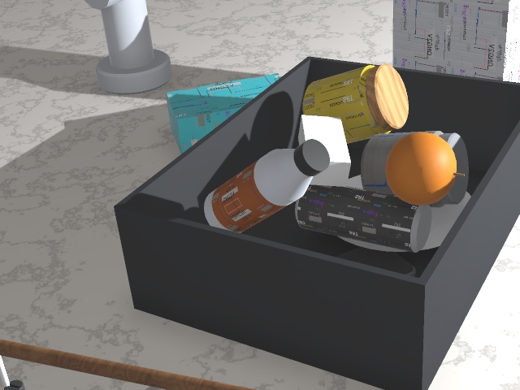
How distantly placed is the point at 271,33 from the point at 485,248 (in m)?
0.82

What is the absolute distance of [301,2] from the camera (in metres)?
1.63

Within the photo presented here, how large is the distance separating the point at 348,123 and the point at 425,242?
0.556 feet

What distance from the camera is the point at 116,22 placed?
1.25m

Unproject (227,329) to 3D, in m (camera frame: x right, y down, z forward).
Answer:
(-0.031, 0.125, 0.744)

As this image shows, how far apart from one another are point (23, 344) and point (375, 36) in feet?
3.59

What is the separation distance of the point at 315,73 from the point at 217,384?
67.5 cm

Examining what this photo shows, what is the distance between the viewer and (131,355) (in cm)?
74.1

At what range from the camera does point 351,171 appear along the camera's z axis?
3.283 feet

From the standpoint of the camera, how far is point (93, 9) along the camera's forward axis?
1.70 metres

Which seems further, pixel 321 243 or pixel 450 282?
pixel 321 243

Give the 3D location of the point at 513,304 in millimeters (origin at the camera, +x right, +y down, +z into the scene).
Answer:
(241, 104, 761)

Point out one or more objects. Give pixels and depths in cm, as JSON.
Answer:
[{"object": "bottle", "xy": [266, 186], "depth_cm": 71.3}, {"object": "jar", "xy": [361, 101], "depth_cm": 88.1}]

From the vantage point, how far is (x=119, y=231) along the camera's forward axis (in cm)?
75.4

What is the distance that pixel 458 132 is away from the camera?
0.97m

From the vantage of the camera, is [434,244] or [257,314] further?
[434,244]

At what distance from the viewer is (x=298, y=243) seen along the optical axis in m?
0.87

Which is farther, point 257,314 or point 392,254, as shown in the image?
point 392,254
